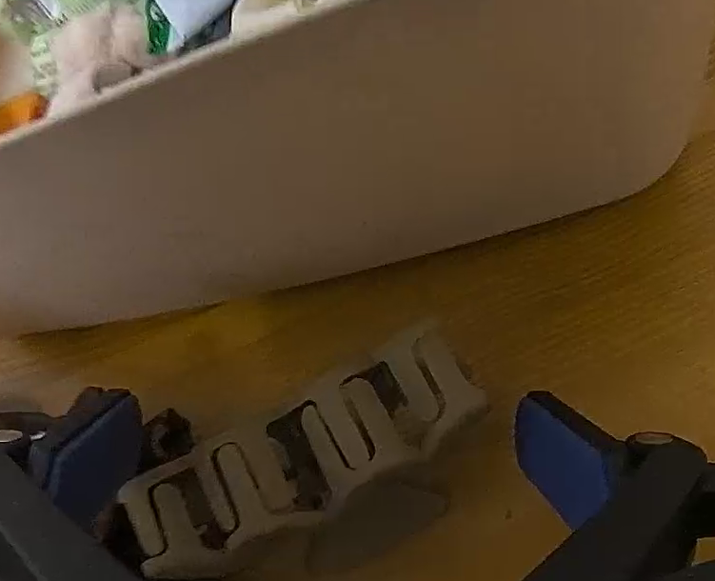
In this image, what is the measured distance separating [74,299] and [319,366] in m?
0.075

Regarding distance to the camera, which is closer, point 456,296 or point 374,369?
point 374,369

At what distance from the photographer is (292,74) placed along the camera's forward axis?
108mm

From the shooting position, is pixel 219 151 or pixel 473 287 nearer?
pixel 219 151

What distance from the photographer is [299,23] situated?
97mm

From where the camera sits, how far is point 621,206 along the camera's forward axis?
195mm

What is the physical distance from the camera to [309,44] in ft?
0.332

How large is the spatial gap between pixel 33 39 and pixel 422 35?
206 mm

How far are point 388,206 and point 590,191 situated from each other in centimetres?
5.6

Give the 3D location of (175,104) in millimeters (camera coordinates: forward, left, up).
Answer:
(110, 30, 30)

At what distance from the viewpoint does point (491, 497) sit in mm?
181

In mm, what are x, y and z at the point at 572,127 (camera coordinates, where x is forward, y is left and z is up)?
(142, -45, 34)

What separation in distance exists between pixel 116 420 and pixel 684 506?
0.093 m

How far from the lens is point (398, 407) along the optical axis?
15.3 centimetres

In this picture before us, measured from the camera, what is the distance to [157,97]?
0.107 meters

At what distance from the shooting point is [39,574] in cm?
6.2

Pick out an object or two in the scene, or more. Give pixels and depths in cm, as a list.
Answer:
- beige bin (305,179): 14.3 cm

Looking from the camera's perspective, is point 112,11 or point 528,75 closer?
point 528,75
